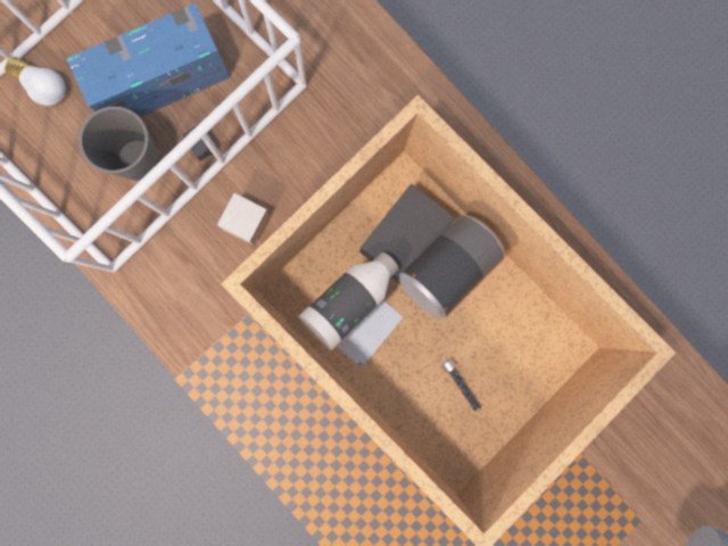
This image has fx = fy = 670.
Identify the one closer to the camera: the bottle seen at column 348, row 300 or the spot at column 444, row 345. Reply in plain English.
In the comparison between the bottle seen at column 348, row 300 and the spot at column 444, row 345, the closer to the camera is the bottle seen at column 348, row 300.
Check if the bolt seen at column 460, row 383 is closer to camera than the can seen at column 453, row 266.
no
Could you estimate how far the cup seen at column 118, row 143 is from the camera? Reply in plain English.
The range from the camera to the cup seen at column 118, row 143 is 88.3 centimeters.
